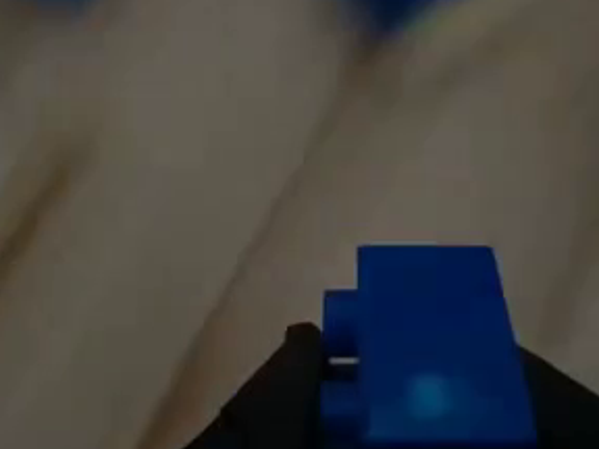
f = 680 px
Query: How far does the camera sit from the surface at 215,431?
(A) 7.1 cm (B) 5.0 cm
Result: A
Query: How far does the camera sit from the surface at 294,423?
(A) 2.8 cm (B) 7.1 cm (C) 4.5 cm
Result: B
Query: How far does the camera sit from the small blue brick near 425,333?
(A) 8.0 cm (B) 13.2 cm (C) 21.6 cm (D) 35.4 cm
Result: A
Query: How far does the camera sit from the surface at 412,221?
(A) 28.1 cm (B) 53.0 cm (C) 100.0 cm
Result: A
